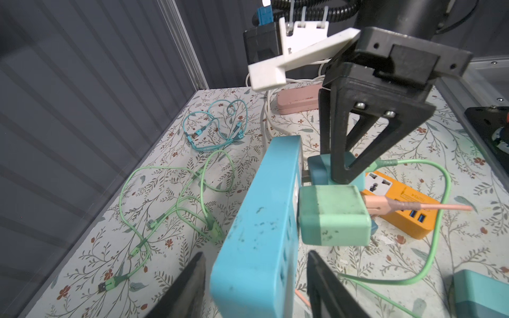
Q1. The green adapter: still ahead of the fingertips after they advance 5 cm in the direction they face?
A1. no

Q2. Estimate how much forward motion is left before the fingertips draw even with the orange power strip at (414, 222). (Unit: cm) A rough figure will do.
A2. That'd be 11 cm.

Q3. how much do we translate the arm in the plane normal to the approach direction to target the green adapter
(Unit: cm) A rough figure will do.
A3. Approximately 5 cm right and 1 cm up.

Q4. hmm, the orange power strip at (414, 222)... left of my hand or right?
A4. Right, judging by the image.

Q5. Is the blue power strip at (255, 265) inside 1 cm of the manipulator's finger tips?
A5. no

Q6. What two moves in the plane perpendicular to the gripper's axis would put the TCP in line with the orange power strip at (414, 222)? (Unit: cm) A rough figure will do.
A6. It's 21 cm right and 9 cm down in the gripper's frame.

